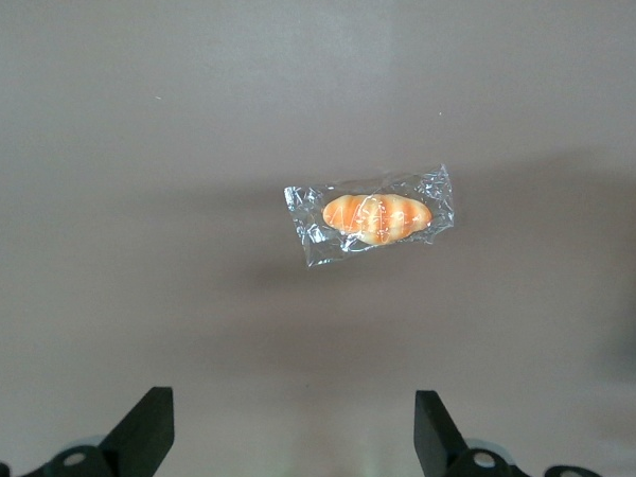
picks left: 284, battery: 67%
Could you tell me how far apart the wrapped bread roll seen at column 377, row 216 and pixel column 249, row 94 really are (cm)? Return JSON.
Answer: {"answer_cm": 20.8}
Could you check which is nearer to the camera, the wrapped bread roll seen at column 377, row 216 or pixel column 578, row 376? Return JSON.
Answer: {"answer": "wrapped bread roll seen at column 377, row 216"}
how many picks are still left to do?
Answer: there are 284 picks left.
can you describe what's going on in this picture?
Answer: a small golden-brown bread roll in a clear plastic wrapper is lying on a plain grey surface. two dark gripper fingers poke in from the bottom corners, and nothing is being held between them.
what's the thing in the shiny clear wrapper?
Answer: a small bread roll
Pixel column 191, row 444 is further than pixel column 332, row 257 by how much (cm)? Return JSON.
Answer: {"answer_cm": 9.7}
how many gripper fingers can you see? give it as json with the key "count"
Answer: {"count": 2}
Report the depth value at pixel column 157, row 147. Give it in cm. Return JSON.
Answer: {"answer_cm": 50.0}
